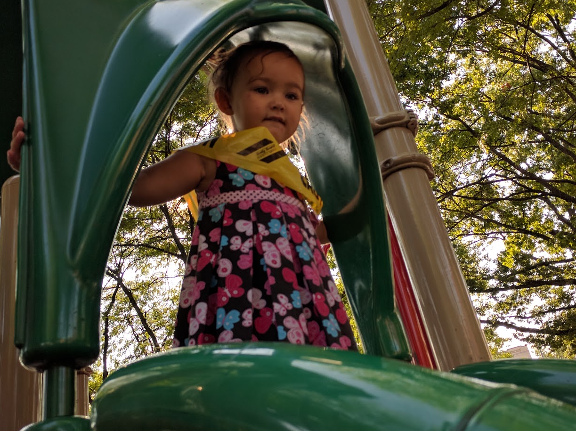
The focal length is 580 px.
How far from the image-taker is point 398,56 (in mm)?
5746

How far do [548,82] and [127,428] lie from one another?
26.1 ft

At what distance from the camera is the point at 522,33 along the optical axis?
7854 mm

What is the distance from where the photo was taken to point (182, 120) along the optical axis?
5.34m

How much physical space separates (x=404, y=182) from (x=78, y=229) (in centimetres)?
114

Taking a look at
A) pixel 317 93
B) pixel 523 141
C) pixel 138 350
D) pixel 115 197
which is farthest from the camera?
pixel 523 141

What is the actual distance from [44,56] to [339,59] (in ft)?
1.44

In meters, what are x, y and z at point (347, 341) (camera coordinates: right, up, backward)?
(0.11, -0.22, -1.03)

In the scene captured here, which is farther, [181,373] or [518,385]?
[518,385]

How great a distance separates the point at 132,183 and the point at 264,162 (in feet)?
1.97

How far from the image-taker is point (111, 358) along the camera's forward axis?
681cm

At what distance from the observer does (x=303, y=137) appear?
1.11 meters

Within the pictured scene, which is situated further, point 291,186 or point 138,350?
point 138,350

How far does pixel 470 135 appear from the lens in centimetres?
819

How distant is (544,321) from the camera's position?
994cm

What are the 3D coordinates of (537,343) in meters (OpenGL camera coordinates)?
(4.37, -2.24, -9.93)

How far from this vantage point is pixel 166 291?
692 centimetres

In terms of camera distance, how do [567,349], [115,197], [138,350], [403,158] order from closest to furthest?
1. [115,197]
2. [403,158]
3. [138,350]
4. [567,349]

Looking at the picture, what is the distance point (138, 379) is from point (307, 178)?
0.87 m

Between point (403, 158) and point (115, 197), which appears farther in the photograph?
point (403, 158)

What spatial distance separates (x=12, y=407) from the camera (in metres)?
1.41

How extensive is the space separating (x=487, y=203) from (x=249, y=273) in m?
8.13

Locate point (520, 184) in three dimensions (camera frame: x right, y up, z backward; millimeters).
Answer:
(3406, 450, -8374)
